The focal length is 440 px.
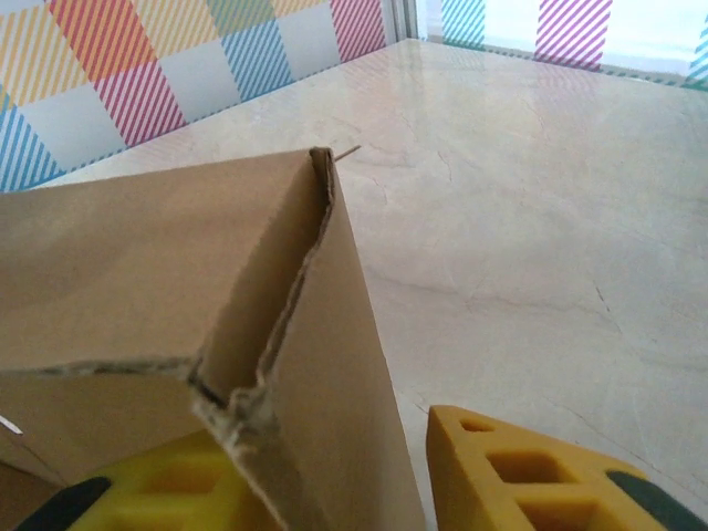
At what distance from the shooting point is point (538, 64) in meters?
0.48

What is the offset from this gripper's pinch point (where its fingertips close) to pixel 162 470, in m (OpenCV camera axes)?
(-0.031, -0.003, -0.025)

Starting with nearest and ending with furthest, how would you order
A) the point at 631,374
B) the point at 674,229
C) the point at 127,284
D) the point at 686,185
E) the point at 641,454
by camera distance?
1. the point at 127,284
2. the point at 641,454
3. the point at 631,374
4. the point at 674,229
5. the point at 686,185

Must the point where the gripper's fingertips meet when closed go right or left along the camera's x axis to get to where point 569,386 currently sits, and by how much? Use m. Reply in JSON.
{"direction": "right", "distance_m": 0.098}

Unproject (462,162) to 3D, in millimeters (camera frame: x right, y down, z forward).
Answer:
(95, -87, 360)

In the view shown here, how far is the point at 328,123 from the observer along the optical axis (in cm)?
48.0

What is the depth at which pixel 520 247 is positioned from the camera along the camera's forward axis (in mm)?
270

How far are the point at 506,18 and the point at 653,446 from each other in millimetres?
541

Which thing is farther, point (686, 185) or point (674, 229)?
point (686, 185)

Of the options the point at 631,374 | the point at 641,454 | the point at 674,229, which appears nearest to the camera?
the point at 641,454

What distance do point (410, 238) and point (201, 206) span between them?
0.24 meters

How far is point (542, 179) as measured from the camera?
1.043ft

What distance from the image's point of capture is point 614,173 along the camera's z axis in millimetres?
307

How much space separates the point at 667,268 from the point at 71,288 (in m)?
0.27

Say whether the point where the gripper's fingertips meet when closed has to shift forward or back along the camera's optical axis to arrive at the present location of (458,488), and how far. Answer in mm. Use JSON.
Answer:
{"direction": "back", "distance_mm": 25}

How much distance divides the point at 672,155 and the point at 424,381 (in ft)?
0.84

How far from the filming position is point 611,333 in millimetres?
211

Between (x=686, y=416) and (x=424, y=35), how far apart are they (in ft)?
2.20

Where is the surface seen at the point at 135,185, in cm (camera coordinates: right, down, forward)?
(-3.8, -1.5, 7.8)

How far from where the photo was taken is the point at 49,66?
0.51 m

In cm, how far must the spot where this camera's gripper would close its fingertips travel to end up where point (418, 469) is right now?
10.5

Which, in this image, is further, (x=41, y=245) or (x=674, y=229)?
(x=674, y=229)

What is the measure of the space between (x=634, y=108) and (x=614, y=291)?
0.23 meters

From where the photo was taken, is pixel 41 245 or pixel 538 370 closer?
pixel 41 245

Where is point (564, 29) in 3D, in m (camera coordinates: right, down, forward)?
(0.242, -0.267, 0.483)

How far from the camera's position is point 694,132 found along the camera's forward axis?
1.066 ft

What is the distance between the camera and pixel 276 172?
0.228ft
